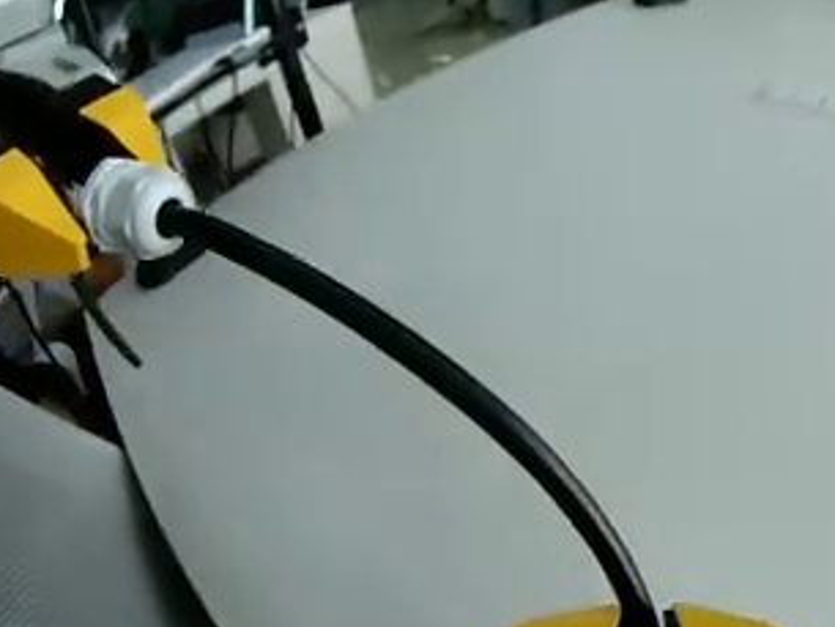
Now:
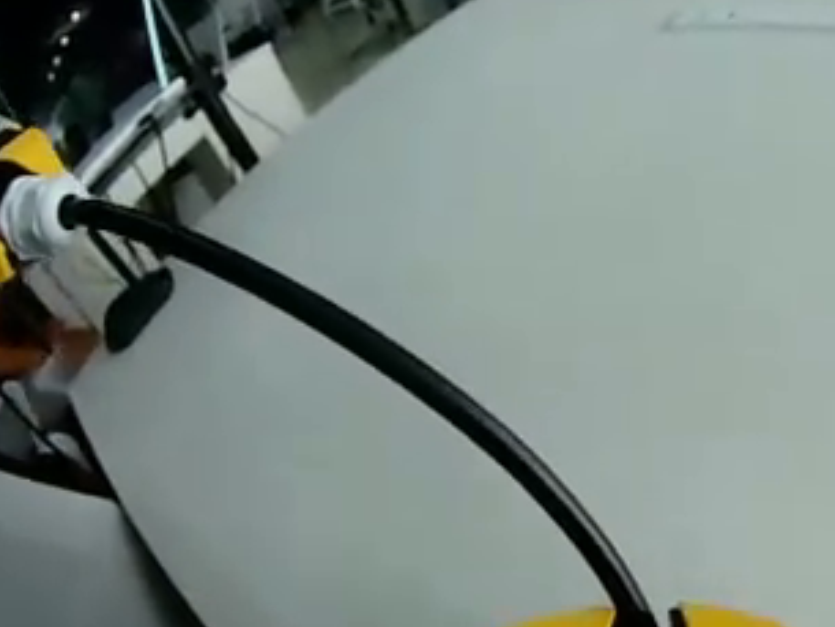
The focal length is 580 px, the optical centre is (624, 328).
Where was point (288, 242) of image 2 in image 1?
[342, 228]
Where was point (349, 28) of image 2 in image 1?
[427, 3]
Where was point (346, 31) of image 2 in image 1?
[424, 5]
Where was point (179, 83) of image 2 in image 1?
[263, 32]
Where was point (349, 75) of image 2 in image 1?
[424, 60]
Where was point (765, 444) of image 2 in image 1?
[782, 554]
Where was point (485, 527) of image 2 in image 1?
[506, 576]
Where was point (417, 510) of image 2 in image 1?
[440, 544]
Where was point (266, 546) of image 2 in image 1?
[277, 539]
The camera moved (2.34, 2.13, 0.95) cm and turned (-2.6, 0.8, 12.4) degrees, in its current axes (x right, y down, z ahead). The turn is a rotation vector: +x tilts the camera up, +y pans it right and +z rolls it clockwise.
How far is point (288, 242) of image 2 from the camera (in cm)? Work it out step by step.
Same point in image 1: (342, 228)
Lens distortion: too large to triangulate
Estimated depth ≈ 40.8 cm
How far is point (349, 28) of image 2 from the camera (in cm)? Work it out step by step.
Same point in image 1: (427, 3)
Lens distortion: too large to triangulate
Estimated depth ≈ 406.6 cm
